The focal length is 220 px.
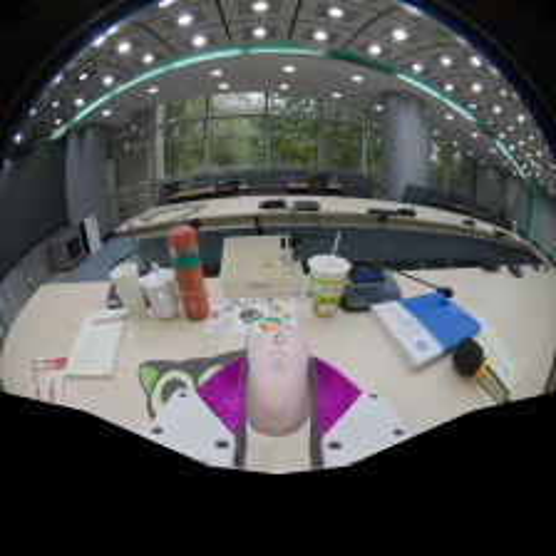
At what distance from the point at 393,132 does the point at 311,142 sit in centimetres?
206.5

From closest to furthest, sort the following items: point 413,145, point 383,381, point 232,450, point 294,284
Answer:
point 232,450
point 383,381
point 294,284
point 413,145

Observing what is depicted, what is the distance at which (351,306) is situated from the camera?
1.692 feet

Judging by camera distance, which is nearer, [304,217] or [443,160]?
[304,217]

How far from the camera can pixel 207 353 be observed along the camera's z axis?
0.405 meters

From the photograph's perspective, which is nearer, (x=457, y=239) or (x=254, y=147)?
(x=457, y=239)

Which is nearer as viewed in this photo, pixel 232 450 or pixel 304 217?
pixel 232 450

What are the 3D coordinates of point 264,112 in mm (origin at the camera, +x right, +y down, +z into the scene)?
(-313, -3677, 3815)

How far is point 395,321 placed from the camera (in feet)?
1.452

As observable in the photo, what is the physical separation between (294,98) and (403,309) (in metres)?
5.345

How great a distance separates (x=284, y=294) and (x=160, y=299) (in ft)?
1.048

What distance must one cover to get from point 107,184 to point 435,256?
656.5 cm

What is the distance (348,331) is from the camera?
0.462m

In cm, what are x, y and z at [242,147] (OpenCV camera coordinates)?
(-81.3, -290.1, 419.7)

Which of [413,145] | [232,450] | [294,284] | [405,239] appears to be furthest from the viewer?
[413,145]

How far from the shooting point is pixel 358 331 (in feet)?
1.507

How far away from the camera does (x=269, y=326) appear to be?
48.2 centimetres

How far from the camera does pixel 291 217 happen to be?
5.176 feet

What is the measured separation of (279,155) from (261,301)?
483.7 cm

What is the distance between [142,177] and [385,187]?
523.9 centimetres

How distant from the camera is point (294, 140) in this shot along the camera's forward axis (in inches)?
169.57

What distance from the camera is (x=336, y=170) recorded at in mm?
4775

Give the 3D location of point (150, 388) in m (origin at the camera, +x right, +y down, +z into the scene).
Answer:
(-0.238, 0.206, 0.310)
